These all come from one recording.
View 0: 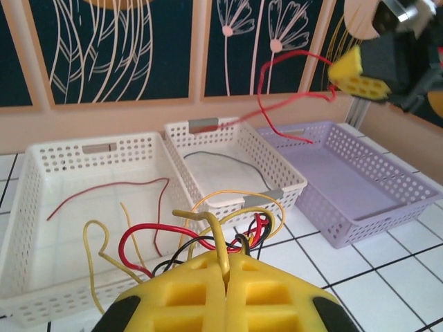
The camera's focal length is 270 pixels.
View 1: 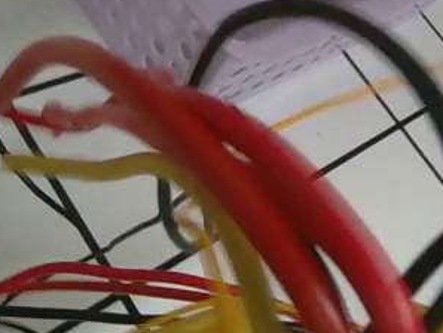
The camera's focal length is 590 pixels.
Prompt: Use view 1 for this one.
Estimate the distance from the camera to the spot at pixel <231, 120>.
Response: The distance from the camera to the spot at pixel <231, 120> is 6.2 cm.

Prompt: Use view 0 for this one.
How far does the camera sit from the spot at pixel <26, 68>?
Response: Looking through the camera, the spot at pixel <26, 68> is about 54.0 cm away.

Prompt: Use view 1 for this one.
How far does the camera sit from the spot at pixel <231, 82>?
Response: The spot at pixel <231, 82> appears at a camera distance of 26.6 cm.

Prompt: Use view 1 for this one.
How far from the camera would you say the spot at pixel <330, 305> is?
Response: The spot at pixel <330, 305> is at a depth of 5.7 cm.

